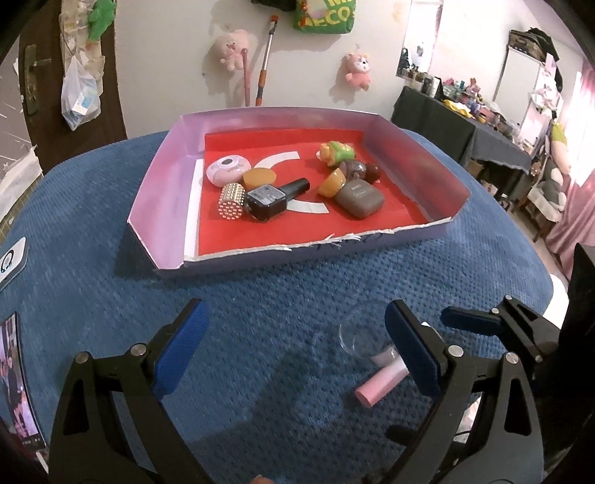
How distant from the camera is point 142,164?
28.9 centimetres

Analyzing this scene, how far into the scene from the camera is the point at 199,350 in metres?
0.14

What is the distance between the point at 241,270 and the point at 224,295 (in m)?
0.03

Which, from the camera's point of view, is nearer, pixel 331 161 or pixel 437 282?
pixel 437 282

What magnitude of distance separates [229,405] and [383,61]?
5.597 feet

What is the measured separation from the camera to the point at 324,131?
0.33 meters

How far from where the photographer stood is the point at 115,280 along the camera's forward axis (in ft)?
0.52

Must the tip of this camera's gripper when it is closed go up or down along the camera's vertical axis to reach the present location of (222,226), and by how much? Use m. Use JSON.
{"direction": "up", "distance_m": 0.046}

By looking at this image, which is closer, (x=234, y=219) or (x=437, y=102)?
(x=234, y=219)

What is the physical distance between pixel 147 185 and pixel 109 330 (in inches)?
4.87

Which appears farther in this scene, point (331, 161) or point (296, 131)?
point (296, 131)

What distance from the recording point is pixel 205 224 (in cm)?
21.4

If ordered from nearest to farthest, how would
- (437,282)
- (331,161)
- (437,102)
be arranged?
(437,282) → (331,161) → (437,102)

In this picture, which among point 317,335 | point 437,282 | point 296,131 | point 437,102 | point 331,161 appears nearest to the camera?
point 317,335

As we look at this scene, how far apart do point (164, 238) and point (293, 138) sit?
239 millimetres

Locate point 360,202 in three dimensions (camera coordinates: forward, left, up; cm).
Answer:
(23.4, -6.9, 3.7)

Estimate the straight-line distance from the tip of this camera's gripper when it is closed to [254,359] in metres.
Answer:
0.06

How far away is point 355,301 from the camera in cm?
17.7

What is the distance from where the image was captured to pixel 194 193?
248mm

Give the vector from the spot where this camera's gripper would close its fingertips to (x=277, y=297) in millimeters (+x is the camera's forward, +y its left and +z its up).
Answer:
(43, 14, -11)

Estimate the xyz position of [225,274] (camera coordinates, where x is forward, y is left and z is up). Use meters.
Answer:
(0.181, 0.057, -0.030)

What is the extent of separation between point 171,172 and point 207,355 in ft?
0.67

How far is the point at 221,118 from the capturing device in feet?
0.92

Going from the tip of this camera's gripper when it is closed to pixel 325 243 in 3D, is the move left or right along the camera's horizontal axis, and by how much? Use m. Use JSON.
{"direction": "right", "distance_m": 0.022}

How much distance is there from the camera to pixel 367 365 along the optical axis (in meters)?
0.14

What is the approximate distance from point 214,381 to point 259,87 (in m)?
1.23

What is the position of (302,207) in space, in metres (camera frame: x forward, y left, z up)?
(0.246, -0.008, 0.033)
